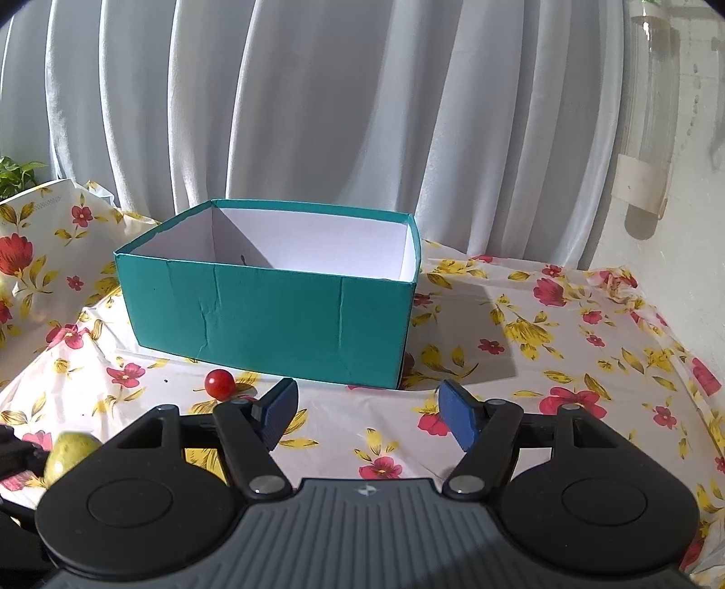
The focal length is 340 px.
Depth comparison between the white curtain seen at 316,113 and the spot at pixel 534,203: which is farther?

the spot at pixel 534,203

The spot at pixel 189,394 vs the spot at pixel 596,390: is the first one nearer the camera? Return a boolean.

true

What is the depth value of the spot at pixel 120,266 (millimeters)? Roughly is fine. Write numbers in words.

two hundred sixty-one millimetres

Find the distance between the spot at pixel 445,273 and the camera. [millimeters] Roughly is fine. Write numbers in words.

five hundred twenty-seven millimetres

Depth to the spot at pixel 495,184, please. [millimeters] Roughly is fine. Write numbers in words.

five hundred fifty-three millimetres

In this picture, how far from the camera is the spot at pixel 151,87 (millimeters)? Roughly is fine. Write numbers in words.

four hundred thirty-seven millimetres

